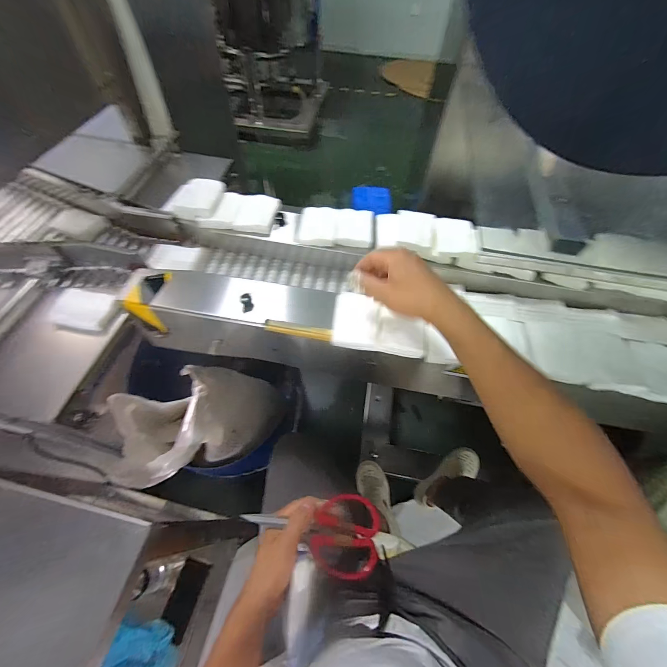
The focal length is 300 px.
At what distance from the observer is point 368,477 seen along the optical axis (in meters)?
1.036

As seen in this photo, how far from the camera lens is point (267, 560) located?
1.249ft

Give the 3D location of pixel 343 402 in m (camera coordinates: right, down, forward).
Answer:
(0.038, 0.271, 1.169)

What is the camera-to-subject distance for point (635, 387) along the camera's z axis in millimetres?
448

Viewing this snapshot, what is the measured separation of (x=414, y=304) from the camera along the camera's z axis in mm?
348

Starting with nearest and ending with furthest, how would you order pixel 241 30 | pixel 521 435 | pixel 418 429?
1. pixel 521 435
2. pixel 418 429
3. pixel 241 30

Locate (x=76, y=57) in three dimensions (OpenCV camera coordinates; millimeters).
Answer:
(-614, -658, 710)

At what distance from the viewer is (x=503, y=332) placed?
1.634ft

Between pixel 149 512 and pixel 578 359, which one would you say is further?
pixel 149 512

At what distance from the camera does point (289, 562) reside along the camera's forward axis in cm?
37.8

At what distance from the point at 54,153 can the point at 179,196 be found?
0.414 m

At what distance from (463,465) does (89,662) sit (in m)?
1.030

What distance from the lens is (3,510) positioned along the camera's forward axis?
1.194 ft

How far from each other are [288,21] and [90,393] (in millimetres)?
2686

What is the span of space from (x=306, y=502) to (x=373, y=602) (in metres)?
0.194

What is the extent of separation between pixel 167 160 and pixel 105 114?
0.602 ft

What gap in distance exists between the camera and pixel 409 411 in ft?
4.594

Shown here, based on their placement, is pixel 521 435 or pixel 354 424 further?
pixel 354 424

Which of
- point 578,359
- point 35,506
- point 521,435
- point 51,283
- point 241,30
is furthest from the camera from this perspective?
point 241,30

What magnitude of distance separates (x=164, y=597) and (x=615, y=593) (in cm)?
93.8

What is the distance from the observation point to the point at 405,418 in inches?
55.70

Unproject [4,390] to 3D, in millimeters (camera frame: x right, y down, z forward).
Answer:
(-602, 104, 543)

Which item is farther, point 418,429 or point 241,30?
point 241,30
